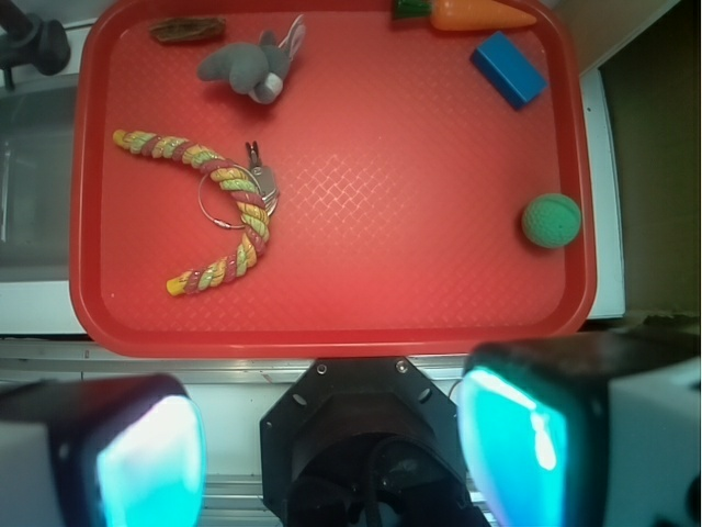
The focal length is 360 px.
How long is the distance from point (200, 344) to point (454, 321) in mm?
203

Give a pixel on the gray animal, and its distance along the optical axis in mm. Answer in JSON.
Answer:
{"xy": [249, 65], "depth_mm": 247}

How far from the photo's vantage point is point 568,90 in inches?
11.56

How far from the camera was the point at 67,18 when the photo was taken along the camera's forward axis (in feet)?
0.979

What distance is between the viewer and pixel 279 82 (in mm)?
272

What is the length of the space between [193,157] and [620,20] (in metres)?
0.341

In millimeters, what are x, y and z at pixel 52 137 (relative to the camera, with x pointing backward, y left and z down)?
(-296, 246, -115)

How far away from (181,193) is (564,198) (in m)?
0.308

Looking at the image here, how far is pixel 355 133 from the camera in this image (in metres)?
0.300

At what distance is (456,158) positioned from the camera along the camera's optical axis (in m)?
0.301

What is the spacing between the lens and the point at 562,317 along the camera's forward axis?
28.9 cm

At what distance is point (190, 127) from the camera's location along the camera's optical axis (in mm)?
297

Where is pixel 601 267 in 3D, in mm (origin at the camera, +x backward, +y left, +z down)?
(-302, -234, -1)

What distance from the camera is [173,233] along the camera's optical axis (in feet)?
0.957

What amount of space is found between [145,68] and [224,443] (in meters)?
0.322

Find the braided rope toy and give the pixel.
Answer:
(256, 220)

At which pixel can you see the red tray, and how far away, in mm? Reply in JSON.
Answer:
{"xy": [329, 323], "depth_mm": 292}
